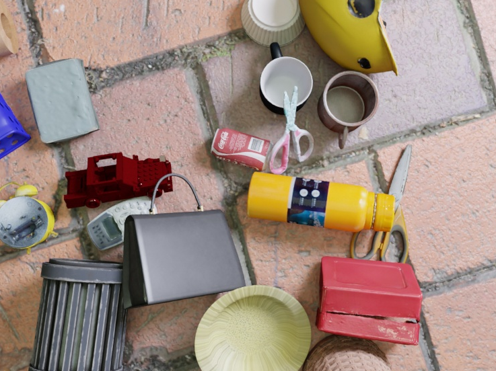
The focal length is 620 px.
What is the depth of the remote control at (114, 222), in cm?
101.7
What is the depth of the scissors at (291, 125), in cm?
99.6
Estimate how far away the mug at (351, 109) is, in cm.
102.2
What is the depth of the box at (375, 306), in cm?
97.2
